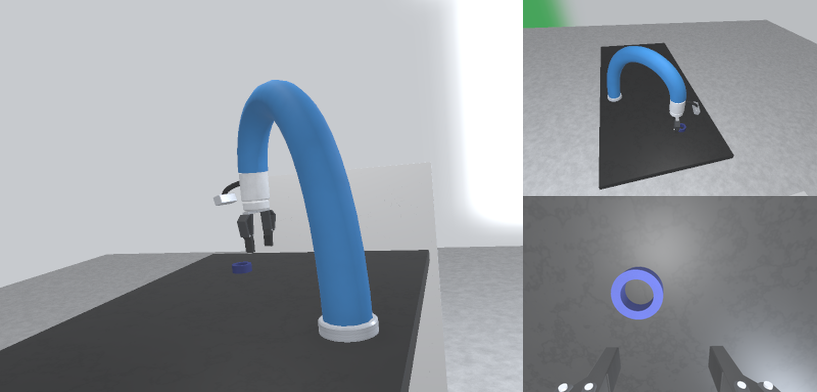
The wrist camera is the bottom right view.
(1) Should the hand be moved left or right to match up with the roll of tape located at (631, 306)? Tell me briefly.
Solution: Left, judging by the image.
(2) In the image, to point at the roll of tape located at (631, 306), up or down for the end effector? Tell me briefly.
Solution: Shift up.
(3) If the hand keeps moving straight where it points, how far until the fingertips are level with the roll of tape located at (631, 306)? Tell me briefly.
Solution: Roughly 4 centimeters ahead of the tips.
